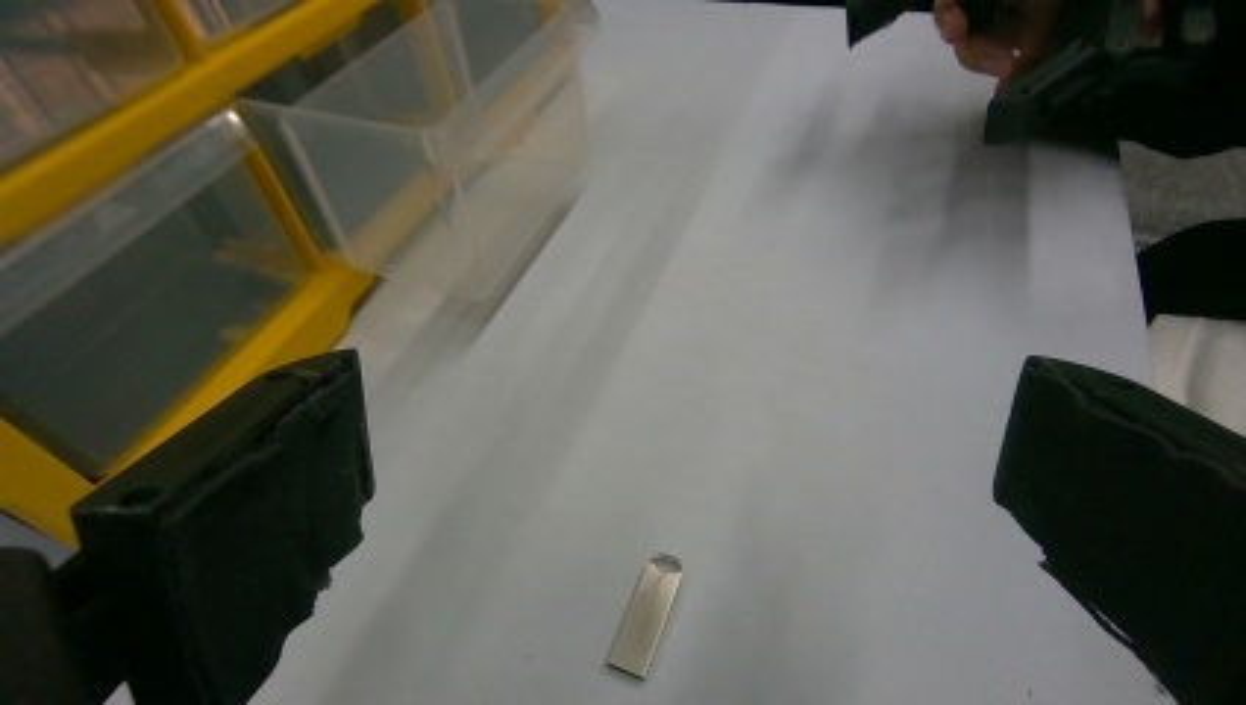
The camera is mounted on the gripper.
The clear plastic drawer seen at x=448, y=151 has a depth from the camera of 8 in.
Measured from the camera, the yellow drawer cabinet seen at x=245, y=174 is 10 in away.
